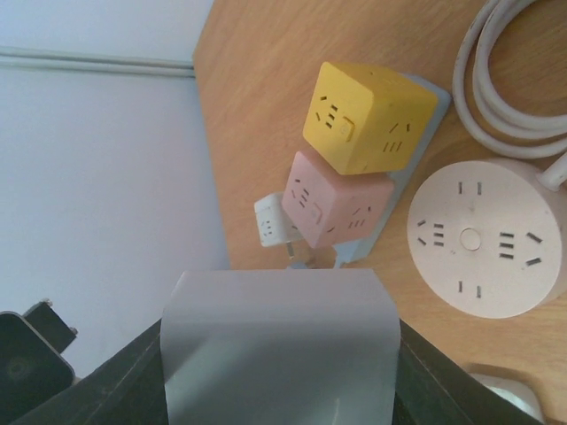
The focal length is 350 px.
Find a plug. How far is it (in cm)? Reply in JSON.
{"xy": [335, 208], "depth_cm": 25.2}
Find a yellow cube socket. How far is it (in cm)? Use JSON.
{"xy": [368, 115], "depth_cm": 20.8}
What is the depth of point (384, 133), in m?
0.22
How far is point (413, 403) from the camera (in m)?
0.07
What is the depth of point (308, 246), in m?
0.44
